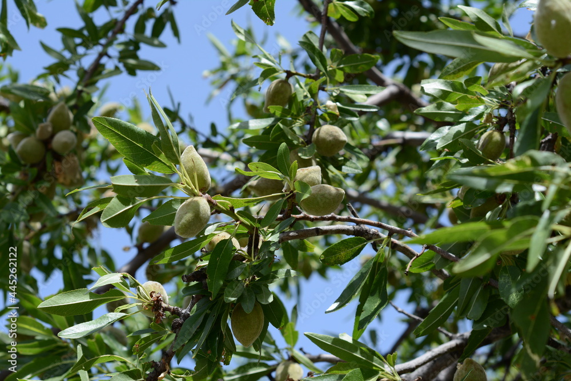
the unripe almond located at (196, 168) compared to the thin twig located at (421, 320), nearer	the unripe almond
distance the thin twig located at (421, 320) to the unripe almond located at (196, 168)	274 millimeters
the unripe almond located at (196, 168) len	34 millimeters
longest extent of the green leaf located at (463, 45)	83 millimeters
